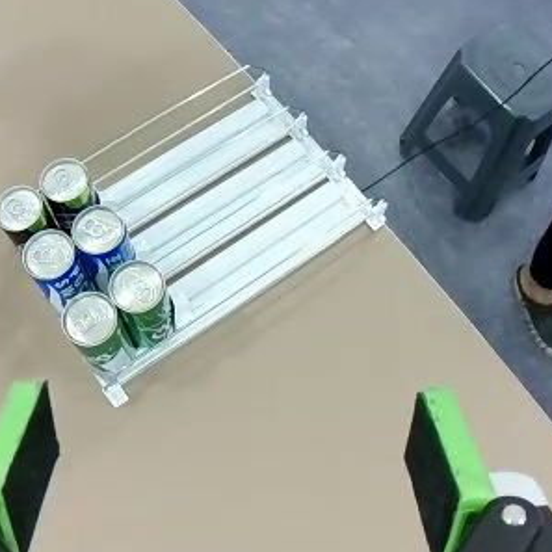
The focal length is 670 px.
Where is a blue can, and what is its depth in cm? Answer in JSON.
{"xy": [49, 253], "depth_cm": 62.0}
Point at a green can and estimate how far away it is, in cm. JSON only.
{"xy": [136, 283], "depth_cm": 60.7}
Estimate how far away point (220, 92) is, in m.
0.876
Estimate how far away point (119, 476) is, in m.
0.660
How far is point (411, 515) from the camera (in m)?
0.632
